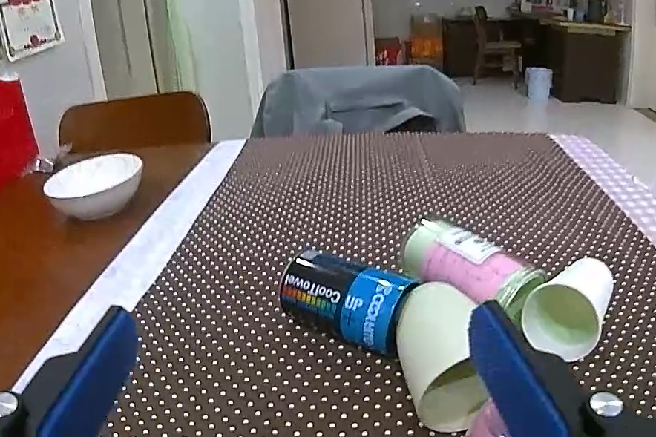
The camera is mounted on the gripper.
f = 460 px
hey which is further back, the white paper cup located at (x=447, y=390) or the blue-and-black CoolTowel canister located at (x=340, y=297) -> The blue-and-black CoolTowel canister is further away.
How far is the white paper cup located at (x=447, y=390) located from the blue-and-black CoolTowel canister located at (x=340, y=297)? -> Just about 11.4 cm.
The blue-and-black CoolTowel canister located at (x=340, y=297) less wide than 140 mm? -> yes
